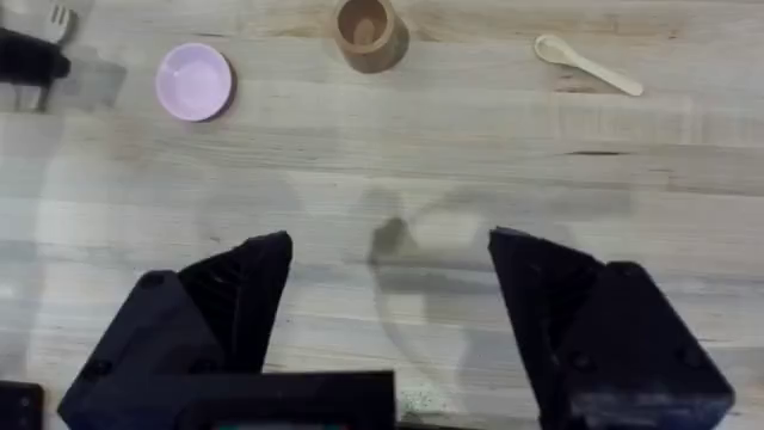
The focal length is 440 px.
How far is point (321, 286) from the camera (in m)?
0.44
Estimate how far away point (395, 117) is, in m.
0.44
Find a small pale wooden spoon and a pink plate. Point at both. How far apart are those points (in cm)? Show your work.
Small pale wooden spoon: pixel (555, 51), depth ≈ 42.2 cm
Pink plate: pixel (195, 84), depth ≈ 44.7 cm
Offset in the image plane ≈ 36.0 cm
Depth offset = 44.7 − 42.2 = 2.5 cm
Distance = √(offset in the image plane² + depth offset²) = √(36.0² + 2.5²) = 36.1 cm
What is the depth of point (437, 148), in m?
0.43
